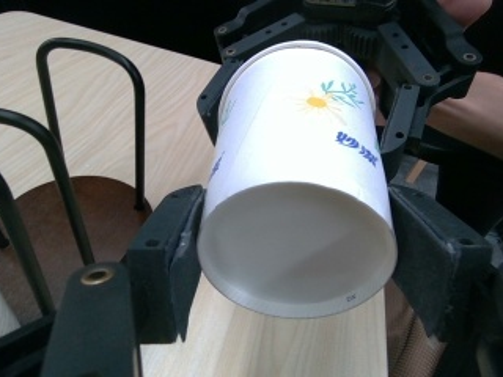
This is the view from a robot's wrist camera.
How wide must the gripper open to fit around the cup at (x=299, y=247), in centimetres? 4.3 centimetres
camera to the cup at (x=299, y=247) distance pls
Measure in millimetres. 81 millimetres
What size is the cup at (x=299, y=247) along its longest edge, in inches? 3.5 inches
